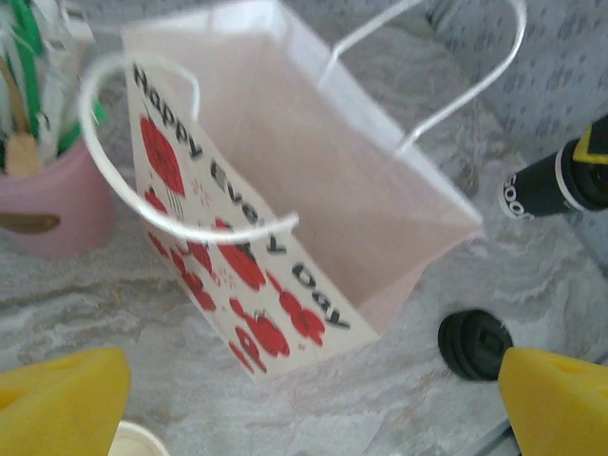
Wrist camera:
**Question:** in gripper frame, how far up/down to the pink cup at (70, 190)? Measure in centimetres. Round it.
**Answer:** 3cm down

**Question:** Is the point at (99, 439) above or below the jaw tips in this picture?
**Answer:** below

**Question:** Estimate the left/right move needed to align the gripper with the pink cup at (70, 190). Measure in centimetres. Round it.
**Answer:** 20cm to the left

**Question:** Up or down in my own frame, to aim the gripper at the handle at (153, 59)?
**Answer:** up

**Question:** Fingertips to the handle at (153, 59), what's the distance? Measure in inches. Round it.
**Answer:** 8in

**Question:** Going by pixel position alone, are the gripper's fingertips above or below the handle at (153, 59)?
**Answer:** below

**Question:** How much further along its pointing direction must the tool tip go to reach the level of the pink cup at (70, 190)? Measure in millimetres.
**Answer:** 217mm

